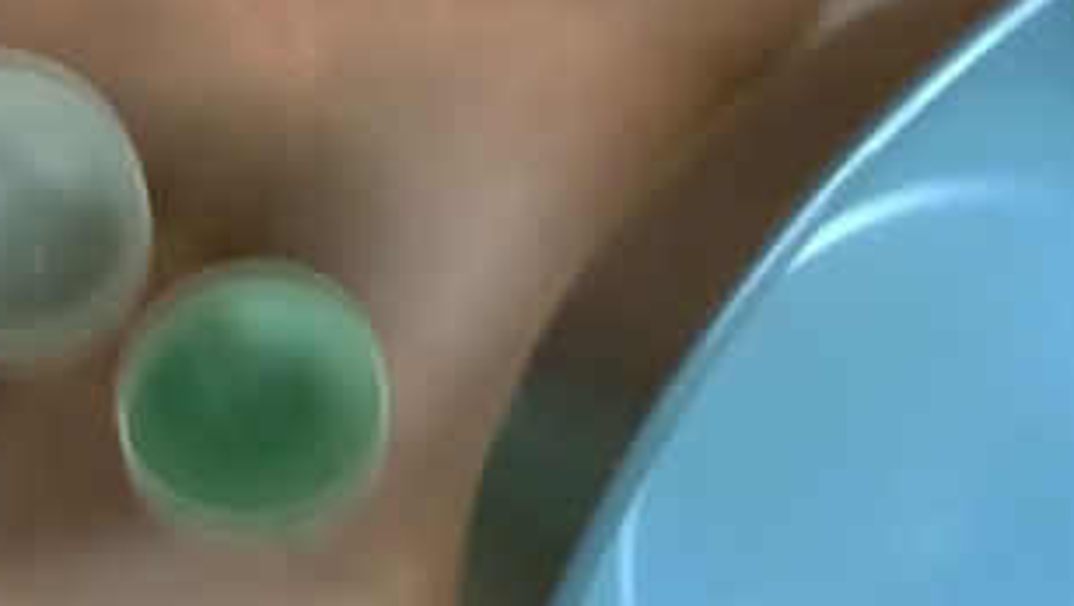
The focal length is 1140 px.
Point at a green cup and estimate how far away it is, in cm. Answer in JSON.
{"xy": [253, 376], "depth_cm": 37.4}
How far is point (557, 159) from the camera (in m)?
0.442
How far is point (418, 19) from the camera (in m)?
0.421
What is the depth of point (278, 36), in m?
0.407
